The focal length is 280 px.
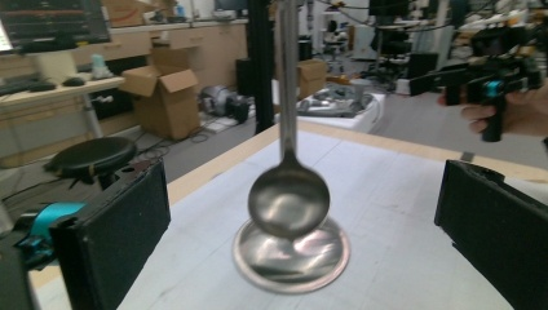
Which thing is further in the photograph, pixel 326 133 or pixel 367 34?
pixel 367 34

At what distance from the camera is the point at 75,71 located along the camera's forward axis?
1.465 m

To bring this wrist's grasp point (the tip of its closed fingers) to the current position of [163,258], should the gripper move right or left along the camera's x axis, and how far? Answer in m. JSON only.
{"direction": "left", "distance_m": 0.148}

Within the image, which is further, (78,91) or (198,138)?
(198,138)

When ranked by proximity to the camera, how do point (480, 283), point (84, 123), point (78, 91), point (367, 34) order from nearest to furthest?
point (480, 283)
point (78, 91)
point (84, 123)
point (367, 34)

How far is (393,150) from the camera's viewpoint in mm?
605

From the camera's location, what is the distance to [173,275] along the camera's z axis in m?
0.328

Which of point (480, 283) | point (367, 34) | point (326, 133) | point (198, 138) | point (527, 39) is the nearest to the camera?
point (480, 283)

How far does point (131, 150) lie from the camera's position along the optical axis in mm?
1158

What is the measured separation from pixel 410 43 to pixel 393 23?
37.6 centimetres

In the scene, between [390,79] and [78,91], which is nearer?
[78,91]

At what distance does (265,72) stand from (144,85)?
44.02 inches

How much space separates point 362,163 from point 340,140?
0.116 m

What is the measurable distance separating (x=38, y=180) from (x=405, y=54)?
4.350 meters

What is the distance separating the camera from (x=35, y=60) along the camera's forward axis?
1365 mm

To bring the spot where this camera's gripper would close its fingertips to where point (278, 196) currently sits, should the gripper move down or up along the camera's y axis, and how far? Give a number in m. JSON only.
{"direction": "down", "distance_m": 0.039}

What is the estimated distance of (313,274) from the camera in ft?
1.039

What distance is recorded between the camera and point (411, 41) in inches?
152.58

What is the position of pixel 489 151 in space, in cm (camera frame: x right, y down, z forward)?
(151.6, -2.4, 196.2)

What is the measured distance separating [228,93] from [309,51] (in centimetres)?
154.2

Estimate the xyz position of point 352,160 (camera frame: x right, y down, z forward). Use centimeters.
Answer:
(15.5, 1.1, 55.7)

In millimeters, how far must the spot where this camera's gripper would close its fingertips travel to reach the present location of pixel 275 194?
205

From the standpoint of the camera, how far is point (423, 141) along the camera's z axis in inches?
84.26

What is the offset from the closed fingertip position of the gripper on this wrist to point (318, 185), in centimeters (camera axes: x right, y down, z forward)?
(4.0, 2.7, 20.4)

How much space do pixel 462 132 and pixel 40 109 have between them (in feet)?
9.830

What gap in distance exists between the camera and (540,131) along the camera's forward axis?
368 mm

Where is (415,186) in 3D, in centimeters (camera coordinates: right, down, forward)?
(23.6, 5.3, 46.7)
